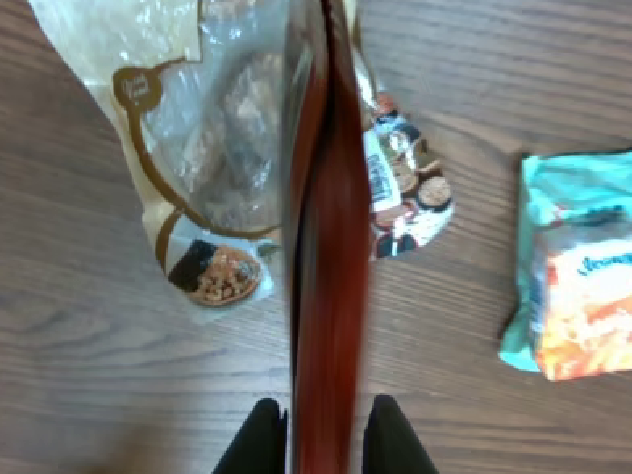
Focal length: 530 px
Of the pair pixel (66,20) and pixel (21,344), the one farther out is pixel (21,344).
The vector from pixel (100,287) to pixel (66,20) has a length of 0.14 m.
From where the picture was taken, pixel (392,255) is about 0.26 m away.
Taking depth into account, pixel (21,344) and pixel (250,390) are 0.14 m apart.
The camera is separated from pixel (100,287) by 0.29 m.
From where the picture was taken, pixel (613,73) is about 0.25 m away.
